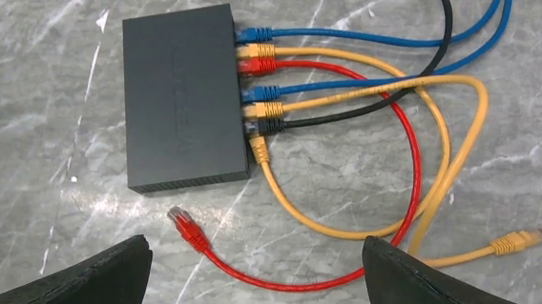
Q1. What's the distance from the claw tips to the red plug @ (191, 232), in millimeters? A rough figure will do. Leave out the unit.
A1. 170

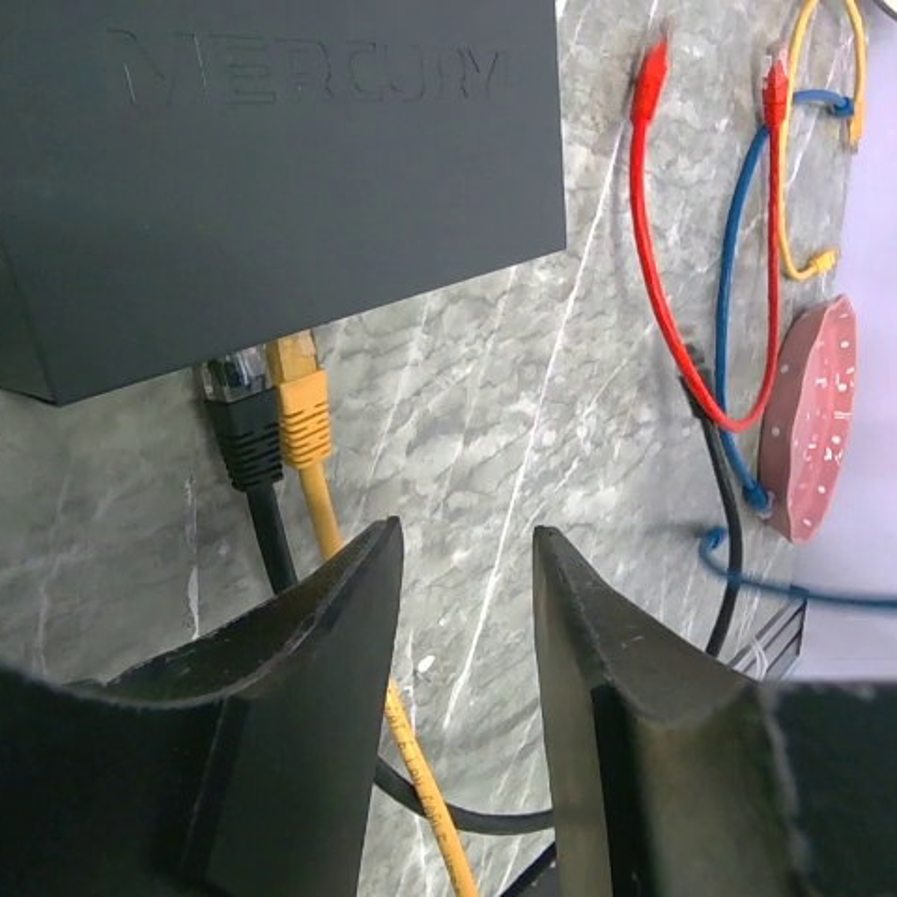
Q2. What's the distance from the claw tips to the red plug @ (654, 66), in millimeters? A rough figure will do. Leave out the unit.
A2. 235

